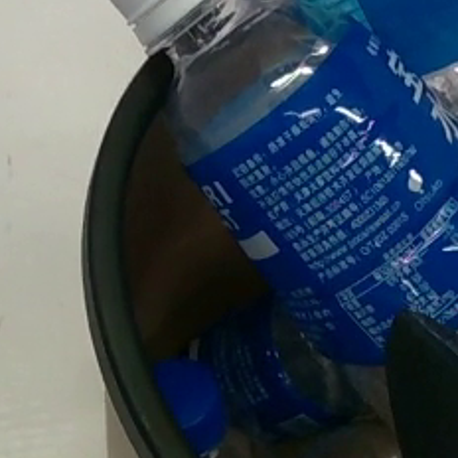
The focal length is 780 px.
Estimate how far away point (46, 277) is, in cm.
43.2
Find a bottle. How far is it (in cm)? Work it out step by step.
Location: (370, 210)
Edge pixels: (245, 252), (445, 111)
Apparent size = √((445 - 245)² + (252 - 111)²) = 245 px
Actual size ≈ 5.7 cm
Depth = focal length × actual size / apparent size = 780 × 5.7 / 245 = 18.1 cm
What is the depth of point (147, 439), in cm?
15.3
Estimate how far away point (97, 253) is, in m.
0.167
